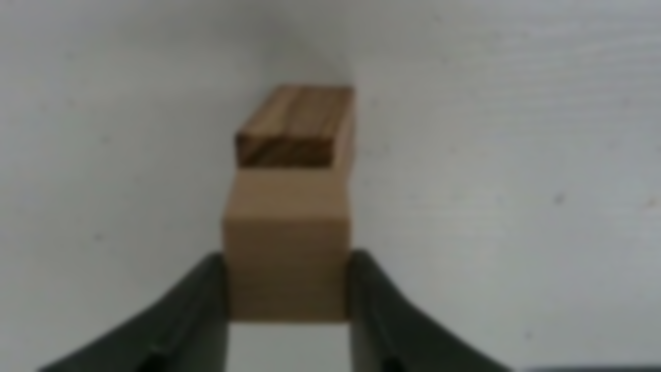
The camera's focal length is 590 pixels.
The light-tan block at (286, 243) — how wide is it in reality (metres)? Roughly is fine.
0.03 m

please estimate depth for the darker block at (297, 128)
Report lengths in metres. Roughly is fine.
0.17 m

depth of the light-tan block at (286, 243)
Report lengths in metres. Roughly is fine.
0.14 m

